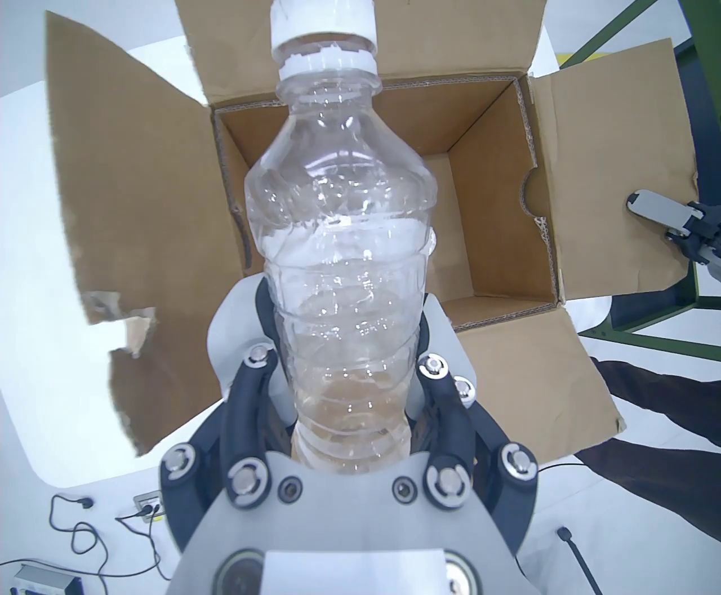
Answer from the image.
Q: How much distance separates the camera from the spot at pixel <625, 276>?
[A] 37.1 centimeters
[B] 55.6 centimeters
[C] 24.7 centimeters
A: C
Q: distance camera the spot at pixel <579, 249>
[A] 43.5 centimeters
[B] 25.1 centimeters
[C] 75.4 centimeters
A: B
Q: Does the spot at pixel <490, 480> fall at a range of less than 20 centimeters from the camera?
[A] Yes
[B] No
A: A
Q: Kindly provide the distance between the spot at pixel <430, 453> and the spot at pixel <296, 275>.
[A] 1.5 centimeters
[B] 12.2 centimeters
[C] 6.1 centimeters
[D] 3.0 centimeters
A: C
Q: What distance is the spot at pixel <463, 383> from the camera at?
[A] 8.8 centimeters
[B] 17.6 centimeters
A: A
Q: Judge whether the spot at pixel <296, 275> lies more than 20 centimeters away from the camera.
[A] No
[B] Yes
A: A
